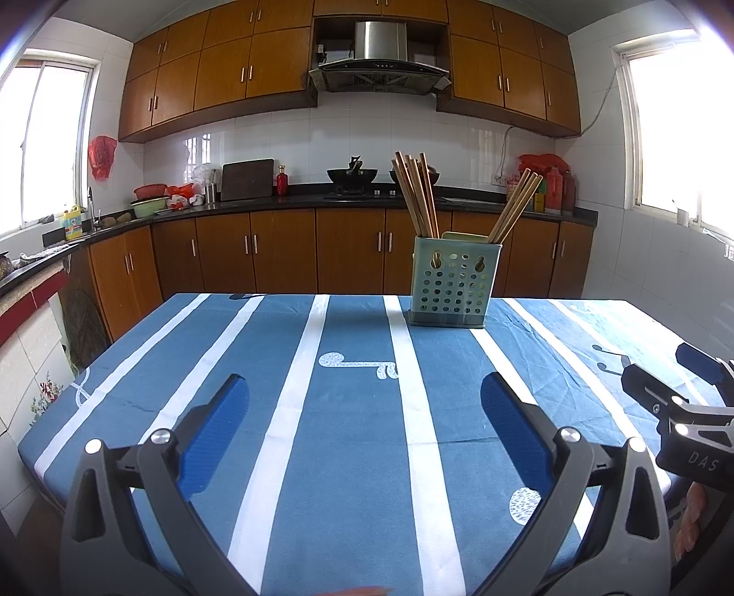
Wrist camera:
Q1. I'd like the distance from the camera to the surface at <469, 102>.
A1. 1.38 m.

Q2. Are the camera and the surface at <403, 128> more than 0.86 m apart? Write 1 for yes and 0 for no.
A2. 1

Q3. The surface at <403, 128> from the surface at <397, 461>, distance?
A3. 2.05 m.

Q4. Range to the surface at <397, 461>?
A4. 0.21 m.

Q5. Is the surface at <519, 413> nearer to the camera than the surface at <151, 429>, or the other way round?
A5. The surface at <519, 413>.

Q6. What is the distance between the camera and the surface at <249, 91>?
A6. 1.28 m.

